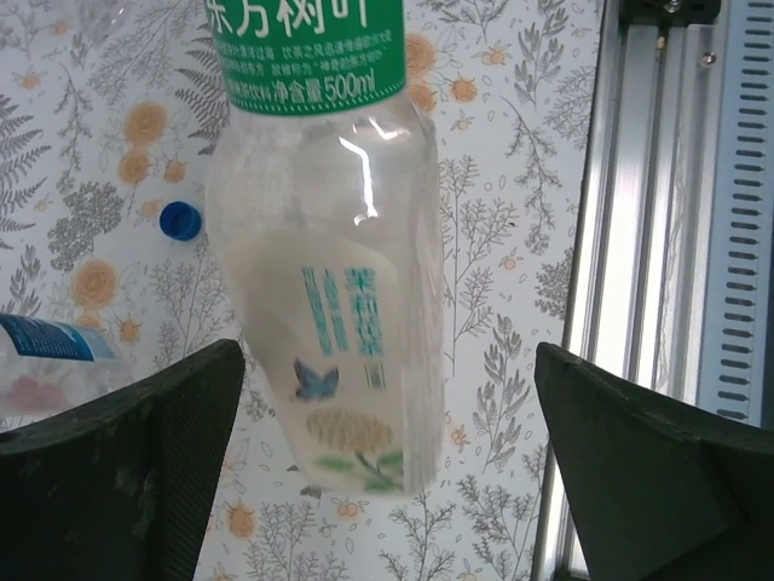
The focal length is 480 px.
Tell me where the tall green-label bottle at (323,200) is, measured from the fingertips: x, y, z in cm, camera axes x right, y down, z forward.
-1.4, -3.8, -4.8
